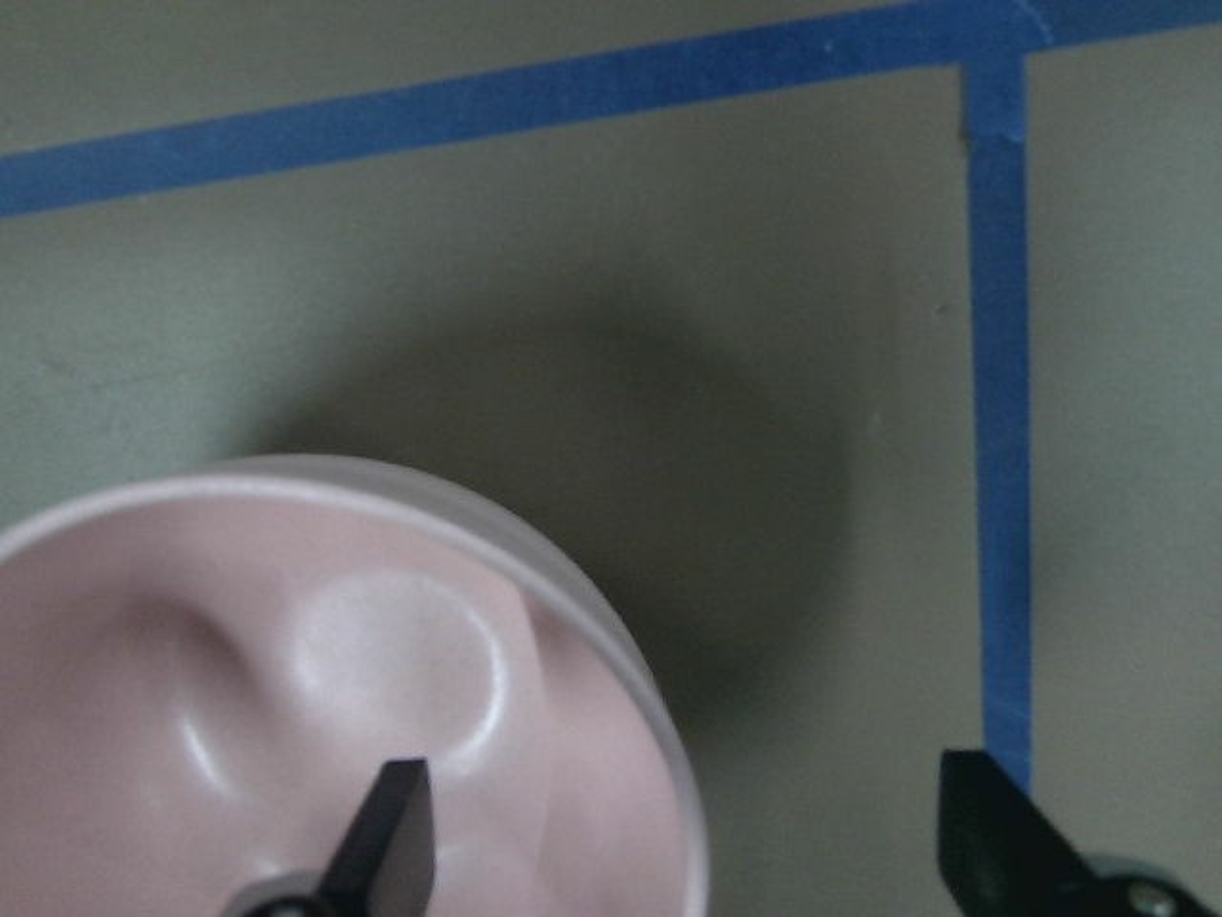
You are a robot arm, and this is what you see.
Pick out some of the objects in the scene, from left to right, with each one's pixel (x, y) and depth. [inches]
pink bowl: [205, 677], 6.7 in
blue tape: [724, 65], 5.6 in
blue tape: [995, 86], 5.6 in

